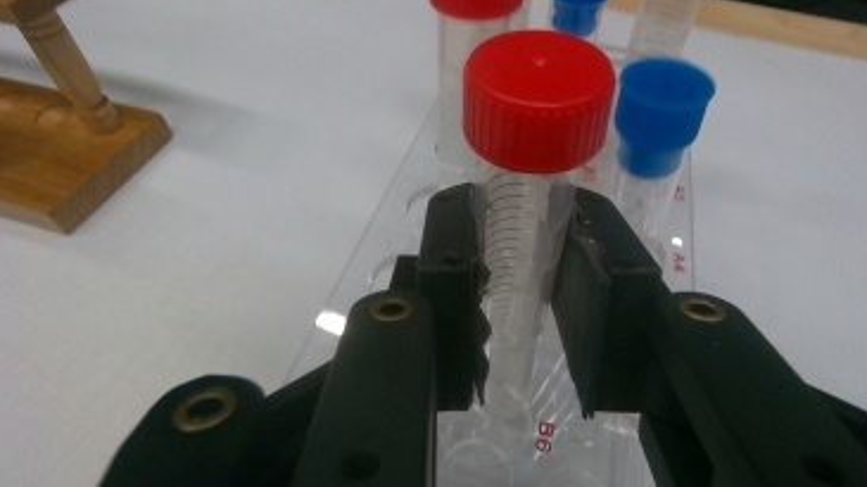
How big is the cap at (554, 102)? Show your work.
Actual size ≈ 1.6 cm
Opposite edges: (464, 102), (609, 102)
Apparent size = 609 − 464 = 145 px
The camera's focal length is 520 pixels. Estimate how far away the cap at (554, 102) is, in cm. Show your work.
Distance = focal length × actual size ÷ apparent size = 520 × 1.6 ÷ 145 = 5.7 cm
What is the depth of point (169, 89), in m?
0.284
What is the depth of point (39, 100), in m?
0.248
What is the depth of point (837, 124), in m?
0.272
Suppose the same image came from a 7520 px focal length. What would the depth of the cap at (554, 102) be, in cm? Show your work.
Distance = focal length × actual size ÷ apparent size = 7520 × 1.6 ÷ 145 = 83.0 cm
